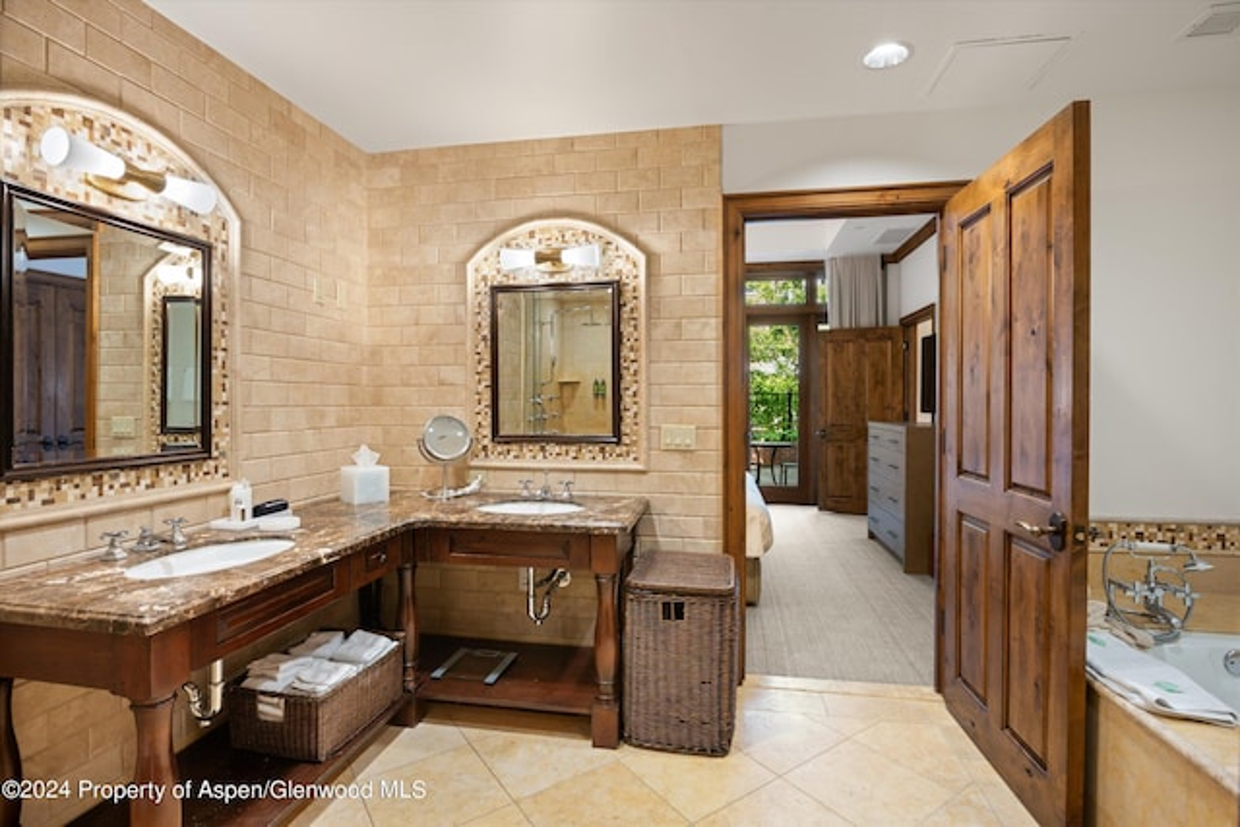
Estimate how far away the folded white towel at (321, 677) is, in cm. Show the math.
Edges: (290, 686), (359, 667)
Physical span: about 25.3 cm
Apparent span = sqrt((359 - 290)^2 + (686 - 667)^2) = 72 px
Focal length: about 590 px
Distance = focal length * physical span / apparent span = 590 * 25.3 / 72 = 207.3 cm
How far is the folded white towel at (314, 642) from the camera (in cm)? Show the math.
Edges: (289, 653), (345, 633)
Physical span: about 23.3 cm
Apparent span = sqrt((345 - 289)^2 + (653 - 633)^2) = 59 px
Distance = focal length * physical span / apparent span = 590 * 23.3 / 59 = 233.0 cm
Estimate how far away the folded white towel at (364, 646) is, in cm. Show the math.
Edges: (331, 657), (397, 644)
Physical span: about 26.6 cm
Apparent span = sqrt((397 - 331)^2 + (657 - 644)^2) = 67 px
Distance = focal length * physical span / apparent span = 590 * 26.6 / 67 = 234.2 cm
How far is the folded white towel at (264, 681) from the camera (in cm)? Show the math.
Edges: (241, 682), (293, 683)
Physical span: about 17.9 cm
Apparent span = sqrt((293 - 241)^2 + (683 - 682)^2) = 52 px
Distance = focal length * physical span / apparent span = 590 * 17.9 / 52 = 203.1 cm
